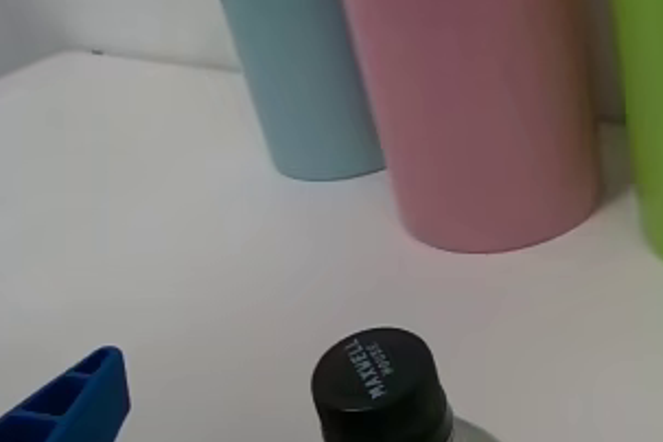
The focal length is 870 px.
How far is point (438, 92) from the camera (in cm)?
52.4
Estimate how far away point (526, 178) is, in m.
0.547
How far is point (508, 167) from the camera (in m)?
0.542
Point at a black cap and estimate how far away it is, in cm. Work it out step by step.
Position in the image: (379, 399)
Opposite edges: (321, 422), (443, 390)
Size in pixels = sqrt((443 - 321)**2 + (422 - 390)**2) = 126 px
Physical size ~ 3.0 cm
Distance = focal length * physical size / size in pixels = 870 * 3.0 / 126 = 20.7 cm
